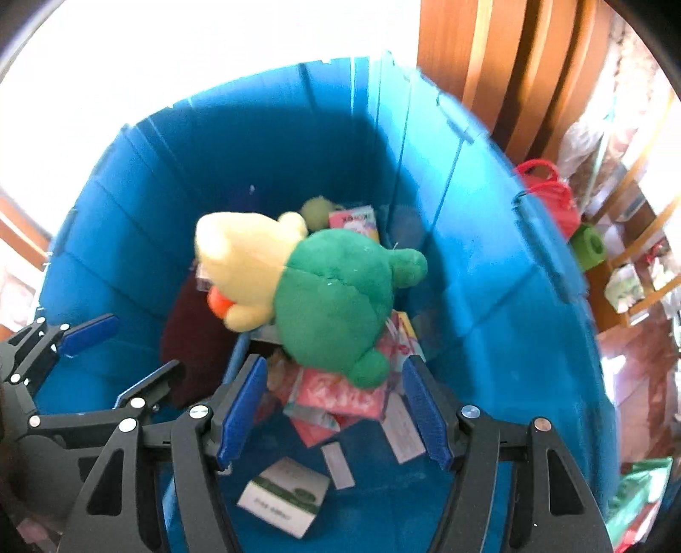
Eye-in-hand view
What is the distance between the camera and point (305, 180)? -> I'd say 45.3 centimetres.
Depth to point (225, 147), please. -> Maybe 35.6 centimetres.
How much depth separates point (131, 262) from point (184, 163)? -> Point (184, 163) sits 7.2 centimetres further back.
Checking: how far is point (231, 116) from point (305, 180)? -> It comes to 18.4 centimetres.
